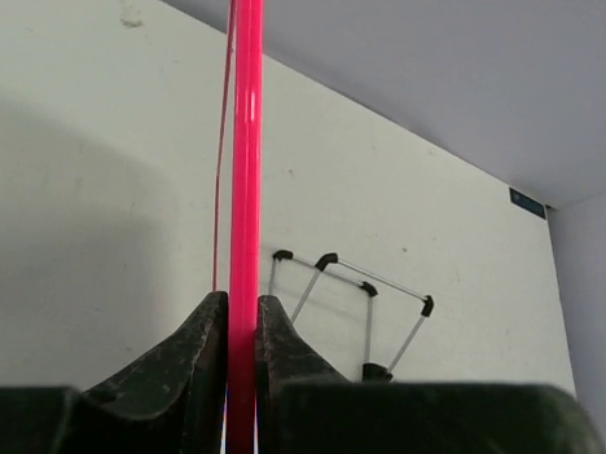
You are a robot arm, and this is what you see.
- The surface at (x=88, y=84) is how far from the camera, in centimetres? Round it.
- approx. 54 cm
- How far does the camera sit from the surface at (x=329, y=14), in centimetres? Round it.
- approx. 66 cm
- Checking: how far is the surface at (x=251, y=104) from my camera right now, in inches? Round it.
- approx. 5 in
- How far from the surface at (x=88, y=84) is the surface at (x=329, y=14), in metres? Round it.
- approx. 0.31 m
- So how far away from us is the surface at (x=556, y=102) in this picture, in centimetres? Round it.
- approx. 79 cm
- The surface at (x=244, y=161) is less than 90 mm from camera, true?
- no
